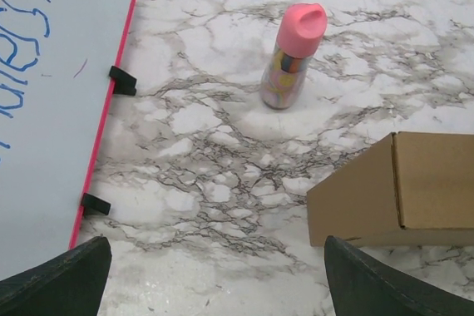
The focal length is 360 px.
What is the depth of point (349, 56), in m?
0.482
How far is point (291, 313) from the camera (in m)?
0.362
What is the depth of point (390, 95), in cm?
46.5
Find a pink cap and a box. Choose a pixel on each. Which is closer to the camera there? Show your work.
Pink cap: pixel (304, 22), depth ≈ 32.5 cm
Box: pixel (439, 190), depth ≈ 21.7 cm
Compare the depths: 21.7 < 32.5
Closer: box
